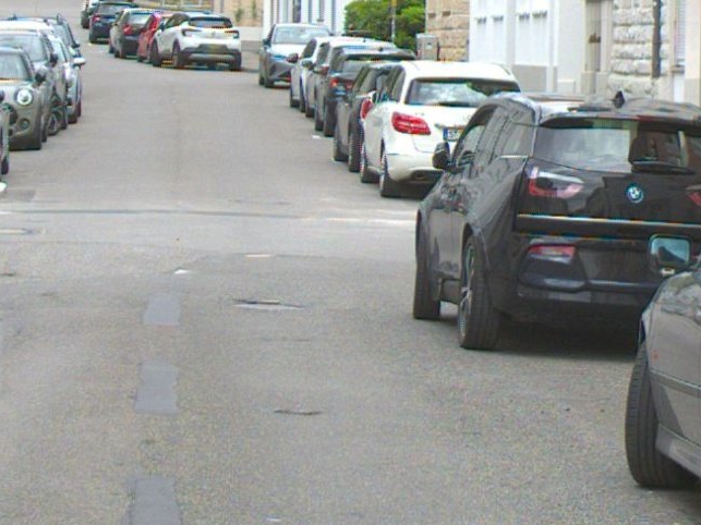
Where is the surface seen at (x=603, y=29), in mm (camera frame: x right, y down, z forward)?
(3767, -3453, 55679)

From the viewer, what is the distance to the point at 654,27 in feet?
161

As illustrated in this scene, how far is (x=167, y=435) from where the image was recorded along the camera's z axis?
53.3 feet

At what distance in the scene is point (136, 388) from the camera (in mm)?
18688

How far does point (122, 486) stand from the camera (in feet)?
46.6

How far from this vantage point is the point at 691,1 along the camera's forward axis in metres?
45.2

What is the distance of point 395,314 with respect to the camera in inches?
996

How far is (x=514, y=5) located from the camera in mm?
71149

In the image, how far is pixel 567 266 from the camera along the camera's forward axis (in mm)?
21940

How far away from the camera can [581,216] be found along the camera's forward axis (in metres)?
21.9
